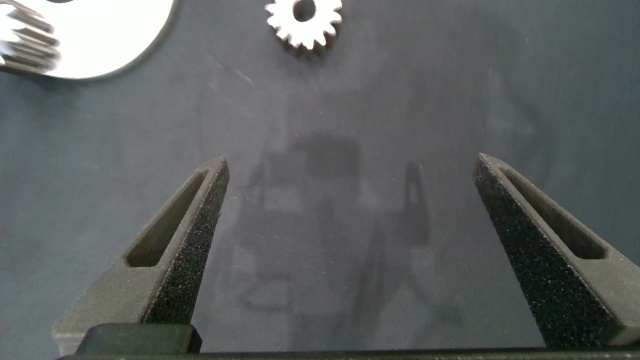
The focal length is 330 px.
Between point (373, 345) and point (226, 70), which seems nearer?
point (226, 70)

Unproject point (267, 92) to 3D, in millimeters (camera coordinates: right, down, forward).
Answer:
(-37, -58, 213)

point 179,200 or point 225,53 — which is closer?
point 179,200

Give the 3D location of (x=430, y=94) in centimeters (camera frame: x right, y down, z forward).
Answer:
(7.0, -5.7, 21.3)

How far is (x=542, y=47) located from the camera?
0.211 m

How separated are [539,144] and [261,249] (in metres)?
0.202

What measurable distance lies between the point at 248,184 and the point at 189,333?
0.163 metres

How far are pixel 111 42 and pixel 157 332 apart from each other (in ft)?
0.683

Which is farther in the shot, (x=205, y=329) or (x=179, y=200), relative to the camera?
(x=205, y=329)

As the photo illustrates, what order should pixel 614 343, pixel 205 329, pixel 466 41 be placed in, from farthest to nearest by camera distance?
pixel 205 329
pixel 466 41
pixel 614 343

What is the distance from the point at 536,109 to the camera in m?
0.215

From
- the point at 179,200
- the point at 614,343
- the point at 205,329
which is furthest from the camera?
the point at 205,329

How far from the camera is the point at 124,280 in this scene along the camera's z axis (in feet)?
0.238

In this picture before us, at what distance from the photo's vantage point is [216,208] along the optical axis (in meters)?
0.112

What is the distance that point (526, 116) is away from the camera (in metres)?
0.216

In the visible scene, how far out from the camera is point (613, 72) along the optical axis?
213 mm

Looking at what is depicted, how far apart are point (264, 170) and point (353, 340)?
0.451 ft

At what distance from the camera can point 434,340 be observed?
0.234 meters

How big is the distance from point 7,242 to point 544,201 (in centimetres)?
31.4

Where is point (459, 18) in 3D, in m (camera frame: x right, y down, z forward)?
(0.087, -0.105, 0.208)

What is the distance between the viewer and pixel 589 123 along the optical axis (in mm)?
216

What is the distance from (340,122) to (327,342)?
157 mm

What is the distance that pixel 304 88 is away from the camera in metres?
0.213
